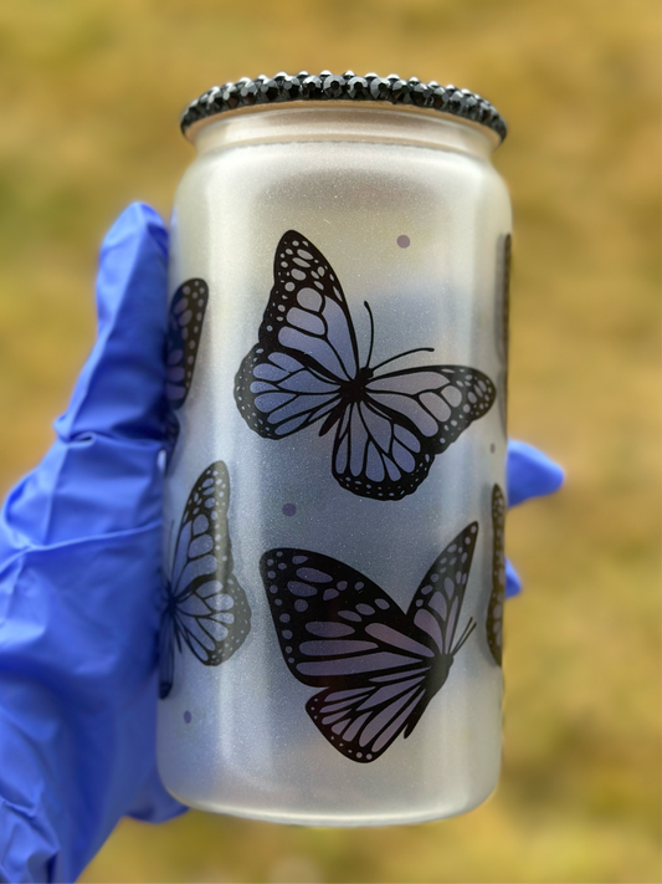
Depth ordering question: point (138, 535) in front of the frosted glass can relative to the camera? True or false? False
depth from camera for point (270, 492)
[centimetres] 27.9
What's the z-distance of point (304, 301) from the camera in centimetres? 27.6
What depth does the camera see the rhinestone lid at in centimetres? 27.4
